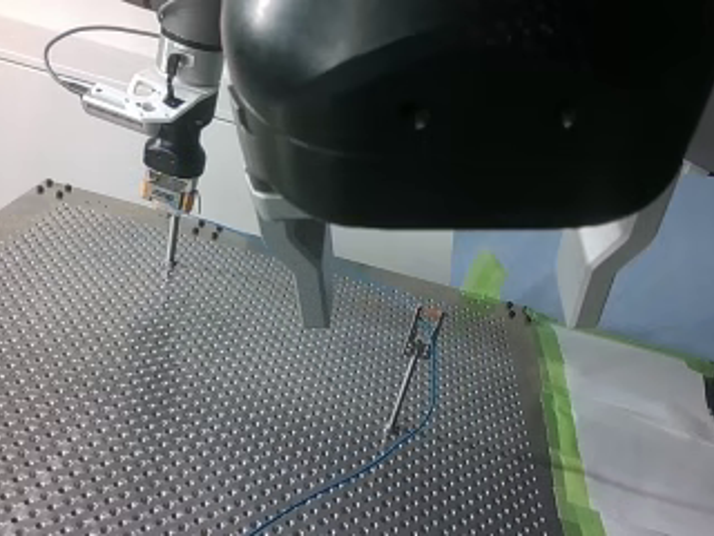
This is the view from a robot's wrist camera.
Of pixel x=346, y=403 and pixel x=201, y=246, the one farther from the camera is pixel x=201, y=246.
From where the picture was taken, pixel x=585, y=396 is about 37.3in away.
Pixel x=16, y=103 appears at a camera distance of 60.7in.
Between pixel x=445, y=505 and pixel x=7, y=492, the one that comes first in depth is pixel x=7, y=492.
